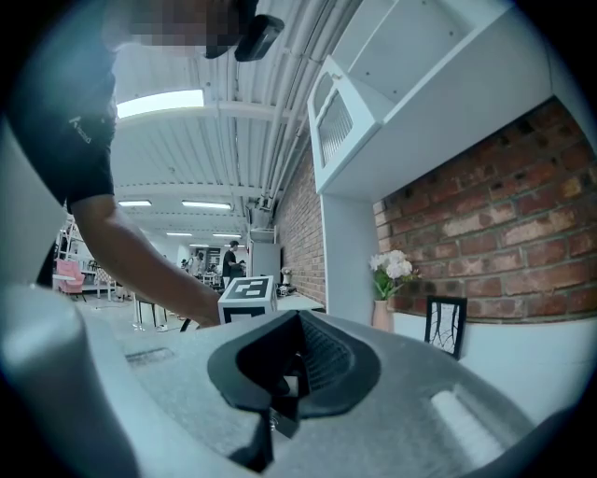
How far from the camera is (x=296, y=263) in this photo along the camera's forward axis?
6.224 ft

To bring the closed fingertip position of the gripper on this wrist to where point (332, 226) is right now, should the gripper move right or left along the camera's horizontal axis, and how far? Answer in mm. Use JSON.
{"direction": "right", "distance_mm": 123}

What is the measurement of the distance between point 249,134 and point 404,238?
2452 mm

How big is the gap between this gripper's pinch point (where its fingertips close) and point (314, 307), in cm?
106.3

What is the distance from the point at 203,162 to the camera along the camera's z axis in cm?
226.9

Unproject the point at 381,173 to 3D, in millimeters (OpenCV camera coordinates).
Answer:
(250, -200, 371)

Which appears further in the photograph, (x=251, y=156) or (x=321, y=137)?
(x=251, y=156)

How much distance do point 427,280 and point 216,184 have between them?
3808 mm

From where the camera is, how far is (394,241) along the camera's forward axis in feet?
1.730

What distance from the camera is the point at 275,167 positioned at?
7.752 ft

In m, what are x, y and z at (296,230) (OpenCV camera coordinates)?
(-0.036, -0.123, 1.962)

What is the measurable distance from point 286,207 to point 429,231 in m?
2.411

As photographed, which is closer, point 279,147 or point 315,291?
point 315,291

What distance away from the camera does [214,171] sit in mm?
2541

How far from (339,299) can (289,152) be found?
6.517 ft

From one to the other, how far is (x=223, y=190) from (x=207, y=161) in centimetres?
89.4

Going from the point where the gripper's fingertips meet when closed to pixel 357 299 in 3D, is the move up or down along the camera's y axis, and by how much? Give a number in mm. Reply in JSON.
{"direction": "down", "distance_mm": 153}

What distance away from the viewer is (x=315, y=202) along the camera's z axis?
4.435ft

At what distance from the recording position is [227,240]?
4369 millimetres

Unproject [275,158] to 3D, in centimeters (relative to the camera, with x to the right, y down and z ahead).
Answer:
(-38.3, -133.9, 213.8)

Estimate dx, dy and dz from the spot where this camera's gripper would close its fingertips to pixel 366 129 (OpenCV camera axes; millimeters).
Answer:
(153, -291, 137)

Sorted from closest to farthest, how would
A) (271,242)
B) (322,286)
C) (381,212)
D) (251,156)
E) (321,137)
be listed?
(321,137), (381,212), (322,286), (251,156), (271,242)

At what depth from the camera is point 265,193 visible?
293.3 cm

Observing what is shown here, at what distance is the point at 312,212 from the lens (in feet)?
4.622

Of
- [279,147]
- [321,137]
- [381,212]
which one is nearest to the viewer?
[321,137]

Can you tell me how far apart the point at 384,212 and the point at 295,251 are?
4.811ft

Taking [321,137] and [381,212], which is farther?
[381,212]
